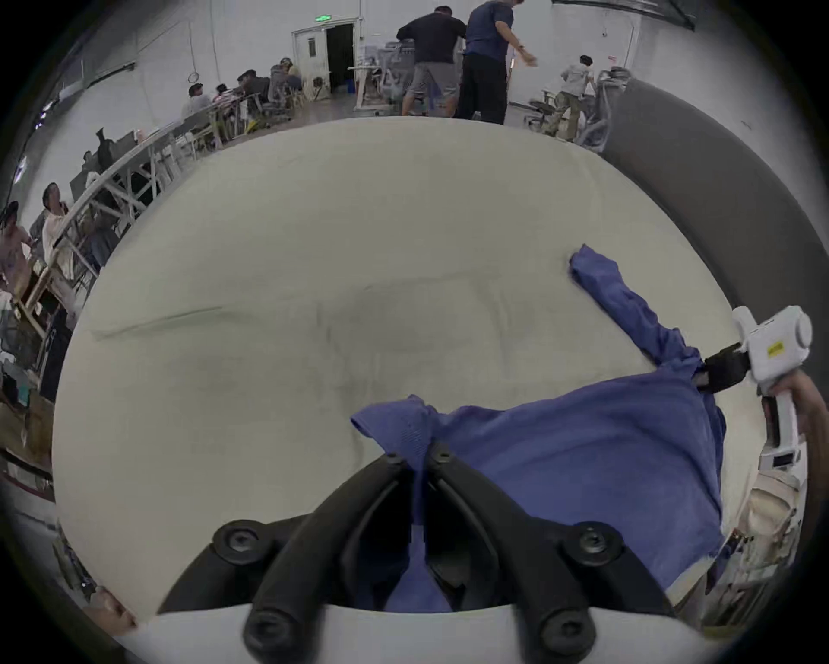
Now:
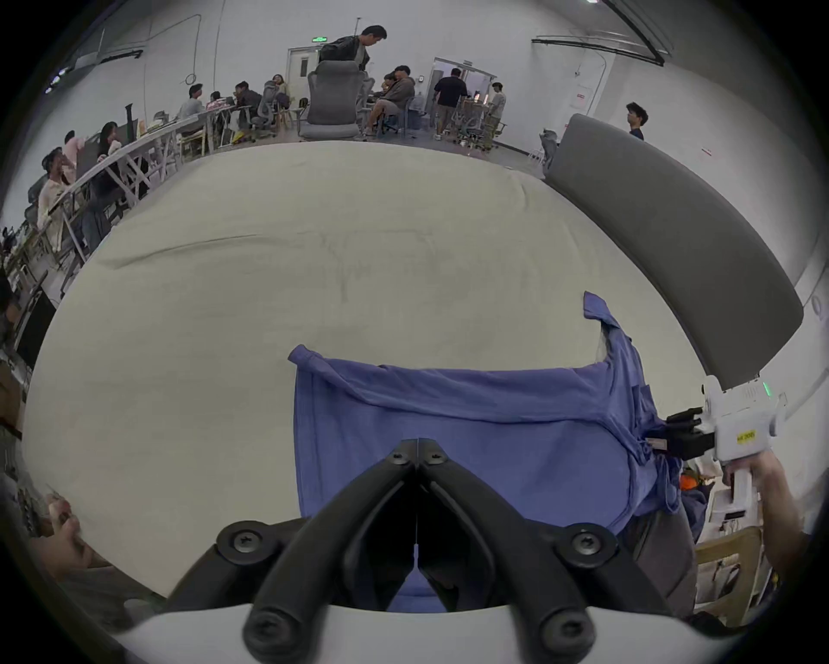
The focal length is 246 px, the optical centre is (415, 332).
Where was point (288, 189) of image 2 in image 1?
[275, 202]
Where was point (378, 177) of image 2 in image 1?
[402, 166]
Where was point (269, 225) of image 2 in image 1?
[242, 279]
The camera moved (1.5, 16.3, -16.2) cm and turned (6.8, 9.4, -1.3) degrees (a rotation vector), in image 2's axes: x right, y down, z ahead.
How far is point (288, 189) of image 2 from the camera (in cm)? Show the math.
Match in image 1: (275, 202)
Lens distortion: too large to triangulate
Depth ≈ 50.3 cm
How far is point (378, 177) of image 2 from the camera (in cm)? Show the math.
Match in image 1: (402, 166)
Lens distortion: too large to triangulate
Depth ≈ 62.1 cm
